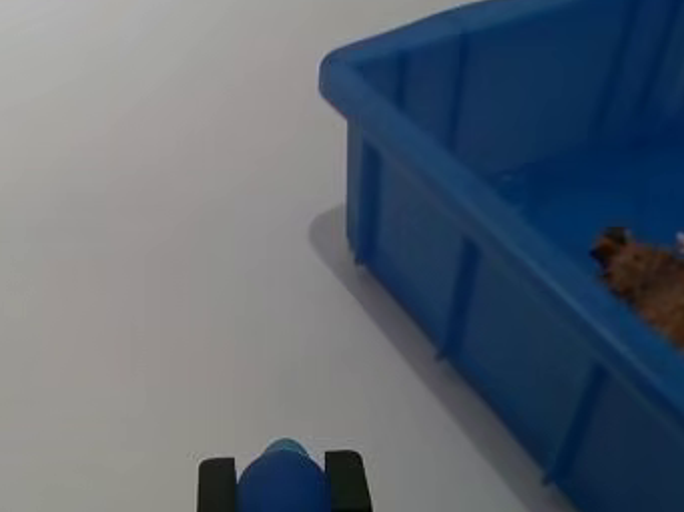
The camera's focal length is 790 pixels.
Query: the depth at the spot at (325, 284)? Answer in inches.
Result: I'd say 10.3 in.
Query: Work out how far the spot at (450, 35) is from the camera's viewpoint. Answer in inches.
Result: Around 9.4 in.
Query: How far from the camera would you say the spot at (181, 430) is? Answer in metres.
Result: Looks like 0.218 m.
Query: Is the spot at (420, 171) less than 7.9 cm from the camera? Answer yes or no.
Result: No.
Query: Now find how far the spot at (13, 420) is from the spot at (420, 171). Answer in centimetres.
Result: Roughly 12.9 cm.
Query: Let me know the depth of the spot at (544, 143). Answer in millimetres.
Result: Close to 296 mm.
